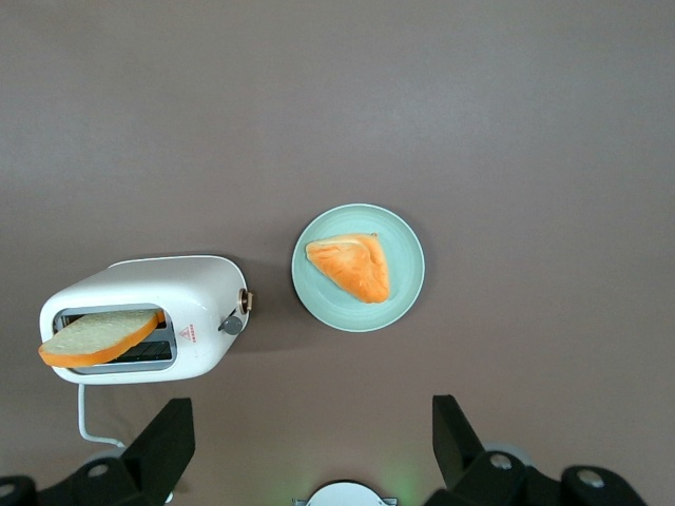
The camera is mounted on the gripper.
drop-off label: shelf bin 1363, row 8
Q: Please tell me the depth of the surface at <364, 372> as seen from the camera.
A: 67.7 cm.
Q: whether the spot @ <230, 325> is farther from the viewer than the orange pastry @ <353, 267>
A: No.
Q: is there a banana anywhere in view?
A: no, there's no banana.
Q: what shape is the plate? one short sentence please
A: the plate is round.
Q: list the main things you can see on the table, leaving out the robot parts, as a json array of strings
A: ["toaster", "slice of bread", "plate", "pastry"]
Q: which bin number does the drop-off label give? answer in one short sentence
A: the label gives bin 1363.
Q: The cream-white toaster @ <158, 290> or the green plate @ <405, 302>, farther from camera?
A: The green plate.
